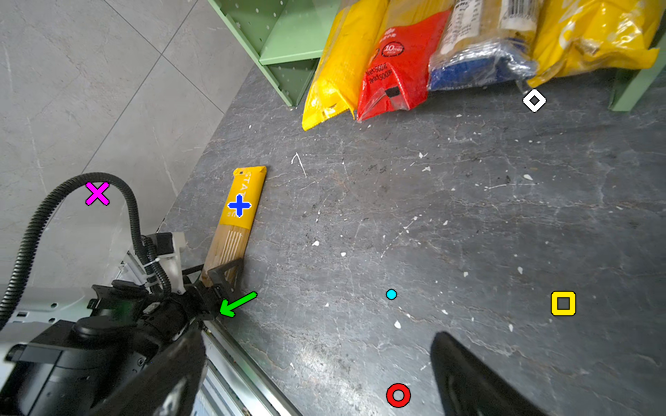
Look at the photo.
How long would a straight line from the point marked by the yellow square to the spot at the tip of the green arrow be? 43.5 cm
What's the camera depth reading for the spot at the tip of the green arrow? 38.8 cm
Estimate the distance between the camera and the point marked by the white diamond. 30.3 cm
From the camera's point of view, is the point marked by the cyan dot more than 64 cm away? no
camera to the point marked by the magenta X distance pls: 59.2 cm
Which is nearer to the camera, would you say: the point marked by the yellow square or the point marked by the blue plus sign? the point marked by the yellow square
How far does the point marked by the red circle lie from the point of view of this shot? 25.9 cm
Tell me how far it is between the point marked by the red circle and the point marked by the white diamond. 38.1 cm
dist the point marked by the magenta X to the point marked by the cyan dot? 73.0 cm
